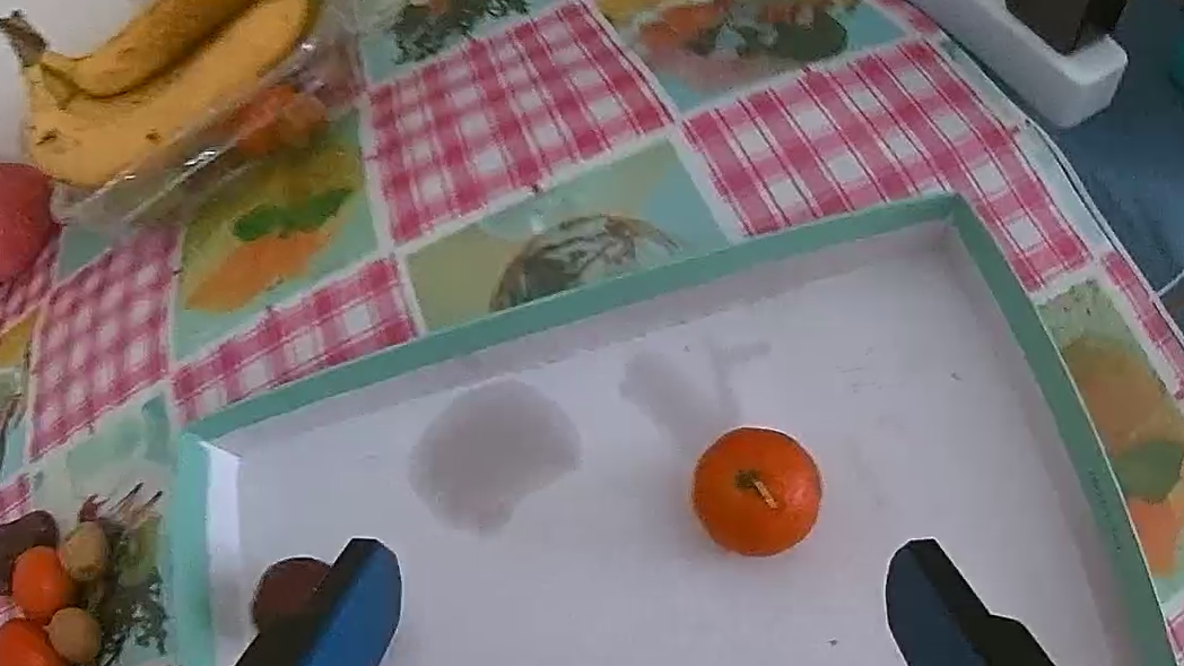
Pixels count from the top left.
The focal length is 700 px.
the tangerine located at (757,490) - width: 3.6 centimetres
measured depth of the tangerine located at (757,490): 18.2 centimetres
